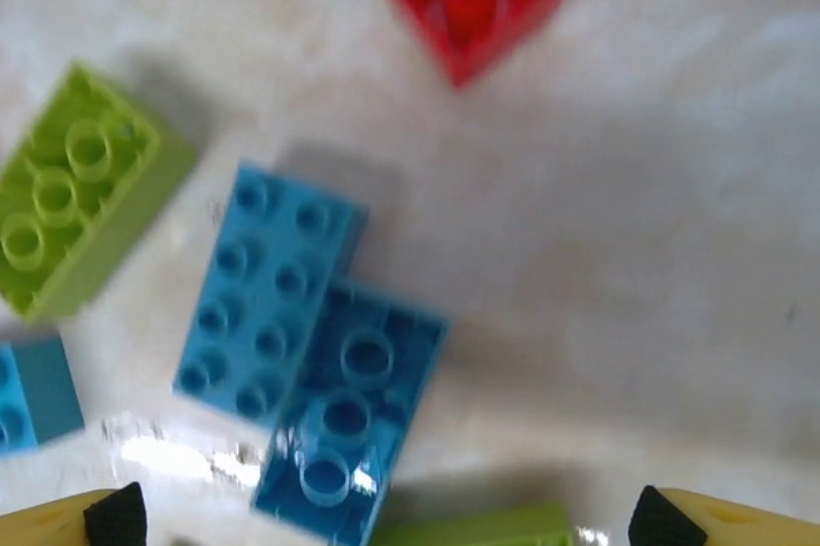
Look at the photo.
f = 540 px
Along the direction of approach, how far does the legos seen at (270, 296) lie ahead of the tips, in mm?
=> 55 millimeters
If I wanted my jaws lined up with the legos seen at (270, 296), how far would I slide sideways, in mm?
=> left: 28 millimeters
